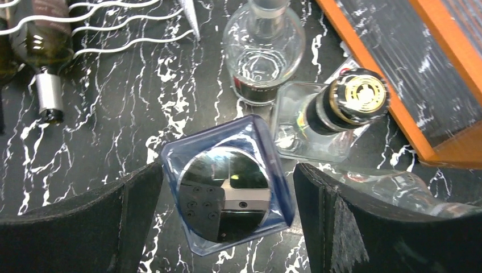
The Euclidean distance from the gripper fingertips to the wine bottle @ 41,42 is 0.377 meters.
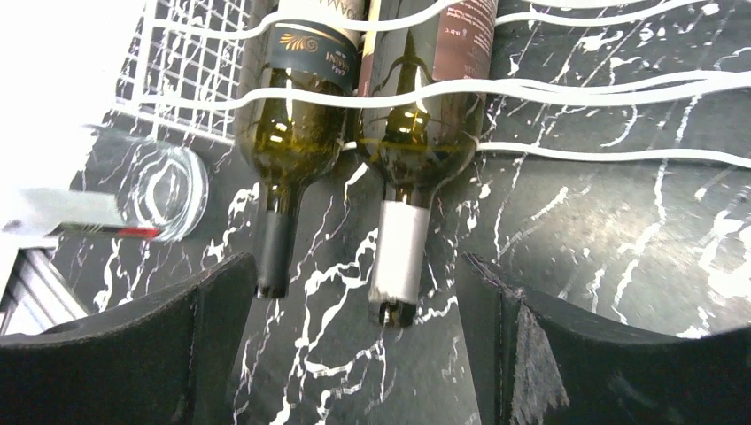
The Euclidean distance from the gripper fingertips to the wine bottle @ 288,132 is 0.121 meters.
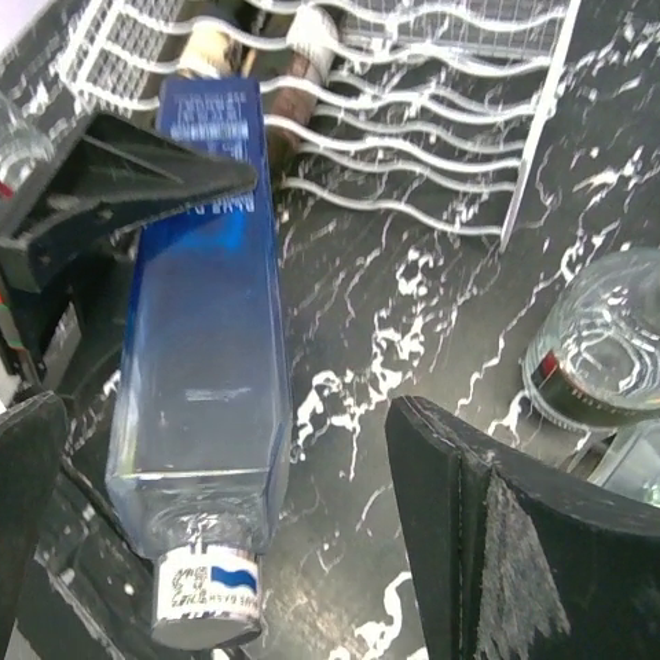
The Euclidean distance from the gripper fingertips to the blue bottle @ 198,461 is 0.049 meters.
